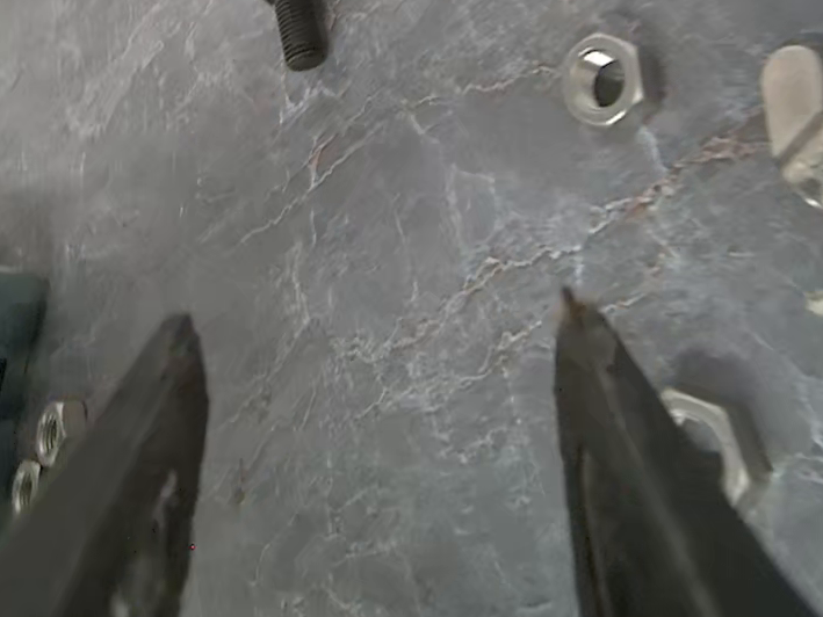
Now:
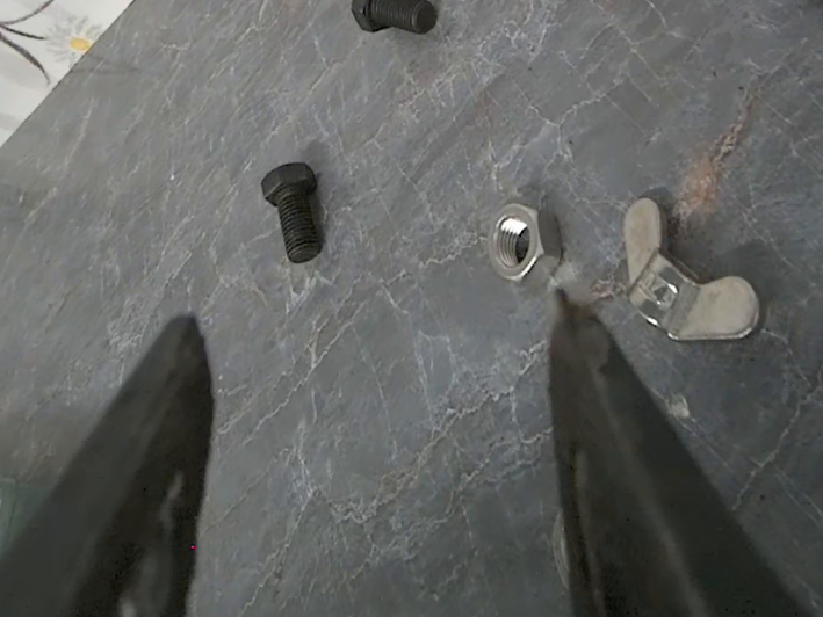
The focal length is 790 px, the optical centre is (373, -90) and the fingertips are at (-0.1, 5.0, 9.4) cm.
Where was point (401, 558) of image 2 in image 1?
[419, 408]
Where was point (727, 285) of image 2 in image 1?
out of view
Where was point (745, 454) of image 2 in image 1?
out of view
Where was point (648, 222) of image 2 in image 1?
[803, 76]
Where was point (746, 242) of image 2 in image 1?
out of view
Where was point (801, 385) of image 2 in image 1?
out of view
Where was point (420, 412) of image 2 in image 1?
[451, 255]
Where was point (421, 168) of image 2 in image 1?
out of view
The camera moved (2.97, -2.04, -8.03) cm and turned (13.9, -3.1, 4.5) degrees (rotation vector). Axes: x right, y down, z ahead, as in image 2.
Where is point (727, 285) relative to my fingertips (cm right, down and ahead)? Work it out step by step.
Match in image 1: out of view, so can't triangulate
Depth by eye ≈ 21.5 cm
Right of the camera ≈ 9.6 cm
Down from the camera ≈ 9.6 cm
From the fingertips = (right, down, depth) - fingertips = (9.6, 9.6, 21.5) - (-0.1, 5.0, 9.4) = (9.7, 4.6, 12.1) cm
Between the fingers? no
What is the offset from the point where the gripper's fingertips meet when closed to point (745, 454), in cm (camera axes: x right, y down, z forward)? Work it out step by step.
Match in image 1: out of view, so can't triangulate
Depth by eye ≈ 21.0 cm
Right of the camera ≈ 9.9 cm
Down from the camera ≈ 13.6 cm
From the fingertips = (right, down, depth) - fingertips = (9.9, 13.6, 21.0) - (-0.1, 5.0, 9.4) = (10.0, 8.6, 11.6) cm
Between the fingers? no
